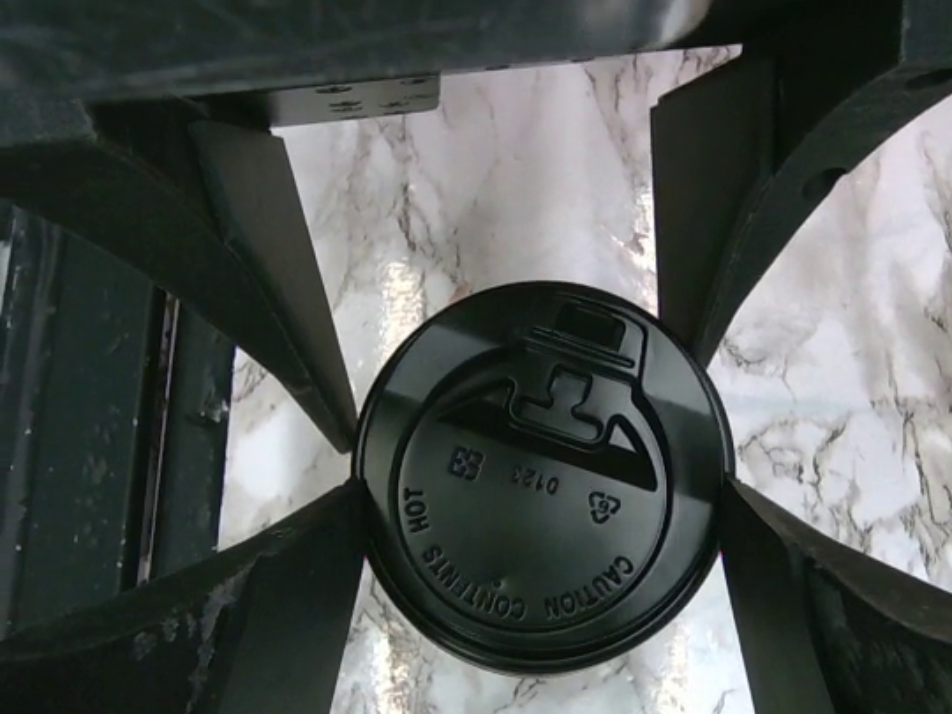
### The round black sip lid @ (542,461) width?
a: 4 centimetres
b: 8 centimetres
b

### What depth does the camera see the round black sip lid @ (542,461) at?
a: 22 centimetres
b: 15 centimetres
b

